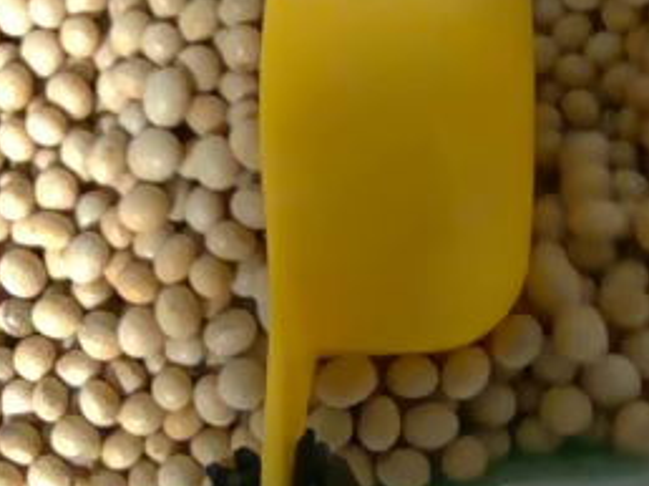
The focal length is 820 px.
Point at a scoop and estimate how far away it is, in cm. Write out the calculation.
Location: (398, 41)
Opposite edges: (267, 209), (532, 209)
Size in pixels = 532 − 267 = 265 px
True size ≈ 3.2 cm
Depth = focal length × true size / size in pixels = 820 × 3.2 / 265 = 9.9 cm
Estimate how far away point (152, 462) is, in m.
0.118
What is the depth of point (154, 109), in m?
0.120
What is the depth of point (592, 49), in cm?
11.1
